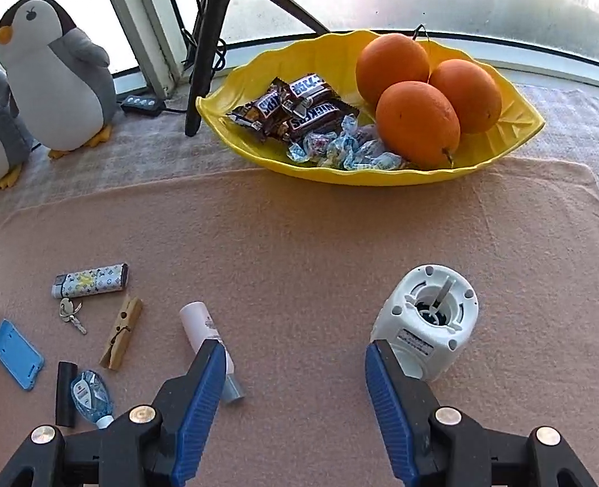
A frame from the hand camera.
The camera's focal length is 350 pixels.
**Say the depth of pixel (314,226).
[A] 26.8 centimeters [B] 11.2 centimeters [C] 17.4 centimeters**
[A] 26.8 centimeters

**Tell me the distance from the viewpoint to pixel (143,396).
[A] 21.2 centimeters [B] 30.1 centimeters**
[A] 21.2 centimeters

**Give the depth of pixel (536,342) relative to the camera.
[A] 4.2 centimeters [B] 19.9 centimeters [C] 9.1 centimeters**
[B] 19.9 centimeters

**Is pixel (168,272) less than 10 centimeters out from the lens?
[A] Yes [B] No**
[B] No

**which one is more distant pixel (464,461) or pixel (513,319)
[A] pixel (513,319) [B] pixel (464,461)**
[A] pixel (513,319)

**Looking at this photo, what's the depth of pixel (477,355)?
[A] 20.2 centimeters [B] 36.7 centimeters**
[A] 20.2 centimeters

